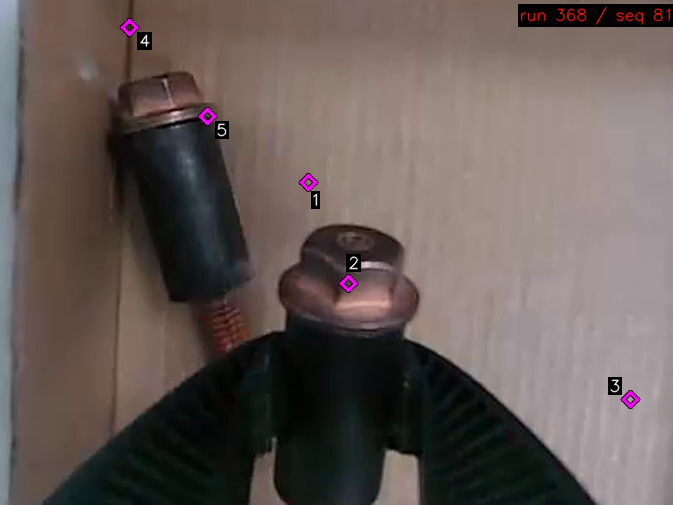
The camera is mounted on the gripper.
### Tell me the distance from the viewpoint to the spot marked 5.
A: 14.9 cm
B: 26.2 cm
A: 14.9 cm

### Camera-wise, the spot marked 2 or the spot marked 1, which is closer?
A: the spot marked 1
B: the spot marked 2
B: the spot marked 2

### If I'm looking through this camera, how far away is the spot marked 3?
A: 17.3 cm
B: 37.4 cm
A: 17.3 cm

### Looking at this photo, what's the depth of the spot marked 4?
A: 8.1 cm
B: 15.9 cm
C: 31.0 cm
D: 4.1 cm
B: 15.9 cm

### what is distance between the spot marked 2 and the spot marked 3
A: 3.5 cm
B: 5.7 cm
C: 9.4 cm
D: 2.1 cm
C: 9.4 cm

